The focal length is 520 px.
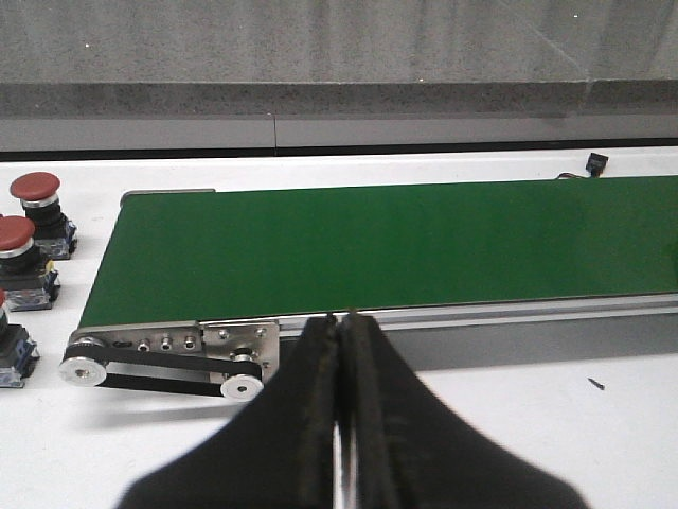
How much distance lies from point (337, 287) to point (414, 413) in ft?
0.962

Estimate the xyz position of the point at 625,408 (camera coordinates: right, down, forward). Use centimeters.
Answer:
(20.7, 12.9, 38.1)

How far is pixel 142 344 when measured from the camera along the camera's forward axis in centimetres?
33.3

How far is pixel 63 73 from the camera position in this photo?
57.1 centimetres

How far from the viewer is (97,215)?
1.749 feet

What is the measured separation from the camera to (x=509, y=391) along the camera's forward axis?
1.276 feet

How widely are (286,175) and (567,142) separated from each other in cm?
37.4

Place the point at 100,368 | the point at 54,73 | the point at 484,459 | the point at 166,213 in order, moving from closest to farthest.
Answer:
the point at 484,459 < the point at 100,368 < the point at 166,213 < the point at 54,73

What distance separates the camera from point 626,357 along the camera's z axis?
1.368 feet

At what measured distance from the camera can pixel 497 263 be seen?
0.394m

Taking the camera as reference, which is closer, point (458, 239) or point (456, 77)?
point (458, 239)

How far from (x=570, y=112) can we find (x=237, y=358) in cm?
51.7

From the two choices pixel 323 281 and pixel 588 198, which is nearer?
pixel 323 281

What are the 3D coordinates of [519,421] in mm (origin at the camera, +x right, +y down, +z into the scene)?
(127, 134, 370)

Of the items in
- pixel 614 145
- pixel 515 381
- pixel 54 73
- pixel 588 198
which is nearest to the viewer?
pixel 515 381

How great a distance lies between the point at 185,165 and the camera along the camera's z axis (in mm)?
612

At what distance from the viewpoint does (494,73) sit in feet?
2.052

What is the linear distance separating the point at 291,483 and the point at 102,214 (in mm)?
535

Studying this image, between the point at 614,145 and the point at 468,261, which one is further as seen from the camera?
the point at 614,145

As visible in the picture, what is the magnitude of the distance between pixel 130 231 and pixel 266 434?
373 mm

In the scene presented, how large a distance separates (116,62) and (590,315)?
0.554 m

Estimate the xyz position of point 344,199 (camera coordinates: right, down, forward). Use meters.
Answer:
(0.004, -0.027, 0.452)

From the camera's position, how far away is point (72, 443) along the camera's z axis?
0.344 m
